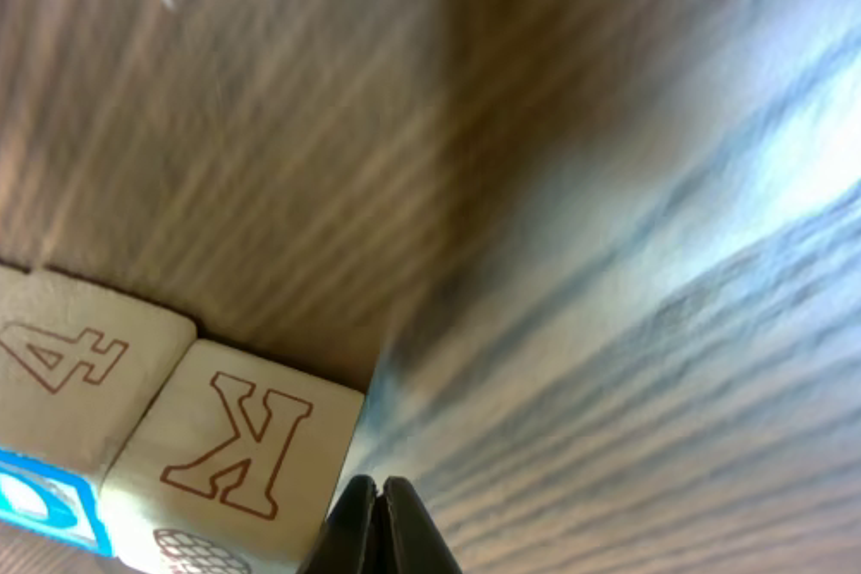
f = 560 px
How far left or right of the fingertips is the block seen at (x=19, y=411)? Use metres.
Approximately 0.052m left.
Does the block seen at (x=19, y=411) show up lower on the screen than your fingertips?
No.
